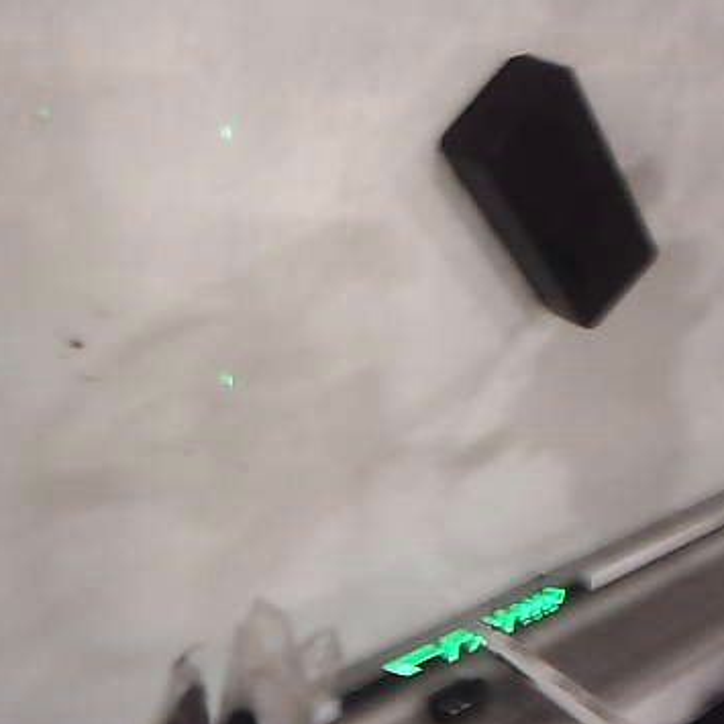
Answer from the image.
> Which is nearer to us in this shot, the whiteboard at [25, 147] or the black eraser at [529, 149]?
I'd say the whiteboard.
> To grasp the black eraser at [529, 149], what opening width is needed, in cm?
Looks like 5.7 cm.
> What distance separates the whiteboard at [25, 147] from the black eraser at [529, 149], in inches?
That's roughly 7.6 in.
